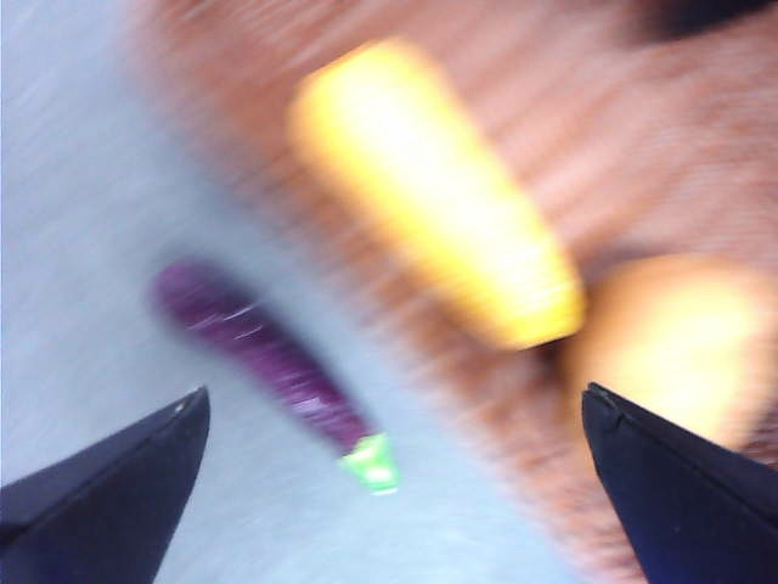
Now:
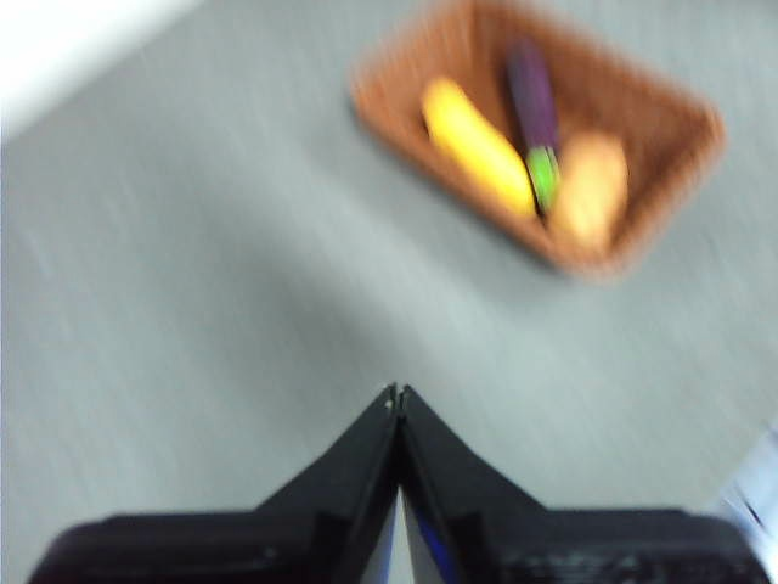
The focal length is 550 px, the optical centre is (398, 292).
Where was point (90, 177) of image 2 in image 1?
out of view
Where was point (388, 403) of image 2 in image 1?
on the gripper
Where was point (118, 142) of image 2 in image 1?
out of view
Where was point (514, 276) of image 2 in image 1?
[362, 371]
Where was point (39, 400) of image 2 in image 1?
out of view
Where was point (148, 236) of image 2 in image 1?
out of view
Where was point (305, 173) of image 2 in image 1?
[70, 139]
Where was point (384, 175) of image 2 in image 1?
[198, 170]
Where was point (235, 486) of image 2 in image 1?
out of view
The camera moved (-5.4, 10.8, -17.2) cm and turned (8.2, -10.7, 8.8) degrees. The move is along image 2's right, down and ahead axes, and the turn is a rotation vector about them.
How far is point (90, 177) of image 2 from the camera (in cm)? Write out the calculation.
Match in image 1: out of view, so can't triangulate
Depth by eye ≈ 60.5 cm
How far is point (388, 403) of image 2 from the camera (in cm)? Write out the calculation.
Match in image 1: it moves with the camera, so can't triangulate
Depth by eye ≈ 11.8 cm
